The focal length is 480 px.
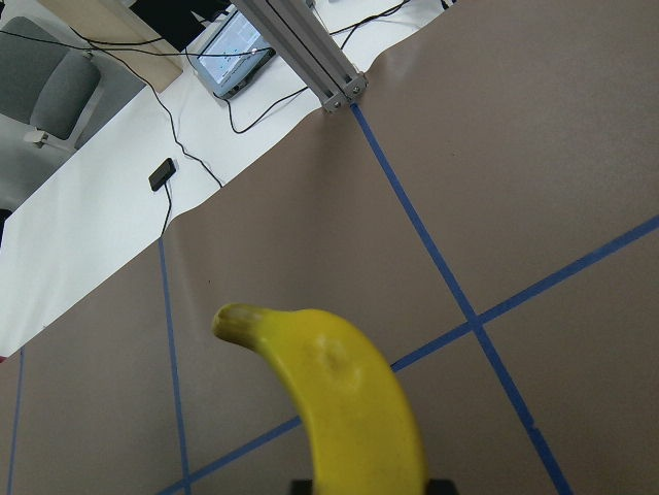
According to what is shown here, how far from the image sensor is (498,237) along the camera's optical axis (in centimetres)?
47.7

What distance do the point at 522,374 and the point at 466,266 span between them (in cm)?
11.8

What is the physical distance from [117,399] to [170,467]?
166 mm

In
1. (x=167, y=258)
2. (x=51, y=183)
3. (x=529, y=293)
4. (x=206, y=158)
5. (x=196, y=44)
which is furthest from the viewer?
(x=51, y=183)

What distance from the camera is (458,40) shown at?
0.605 meters

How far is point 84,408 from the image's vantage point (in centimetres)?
74.8

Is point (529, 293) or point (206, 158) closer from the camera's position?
point (529, 293)

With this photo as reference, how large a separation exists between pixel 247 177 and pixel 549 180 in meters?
0.439

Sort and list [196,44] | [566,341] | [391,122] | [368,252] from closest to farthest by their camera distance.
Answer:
[566,341], [368,252], [391,122], [196,44]

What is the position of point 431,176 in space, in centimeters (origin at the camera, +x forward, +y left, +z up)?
(55.0, -11.8, 8.0)

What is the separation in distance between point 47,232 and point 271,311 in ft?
4.489

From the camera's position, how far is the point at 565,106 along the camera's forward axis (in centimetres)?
49.0

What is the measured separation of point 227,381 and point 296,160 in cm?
31.9

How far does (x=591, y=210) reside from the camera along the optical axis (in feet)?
1.436

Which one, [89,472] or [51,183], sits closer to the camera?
[89,472]

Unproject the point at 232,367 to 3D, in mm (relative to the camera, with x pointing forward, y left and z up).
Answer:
(610, 125, -156)

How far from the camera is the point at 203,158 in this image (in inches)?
40.68

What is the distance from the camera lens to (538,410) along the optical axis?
0.401m

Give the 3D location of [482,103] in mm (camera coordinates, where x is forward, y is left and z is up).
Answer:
(549, -176, 164)

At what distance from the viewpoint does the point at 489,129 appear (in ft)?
1.742

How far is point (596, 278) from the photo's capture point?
0.414m

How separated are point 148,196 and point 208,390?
624mm

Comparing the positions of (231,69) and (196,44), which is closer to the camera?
(231,69)
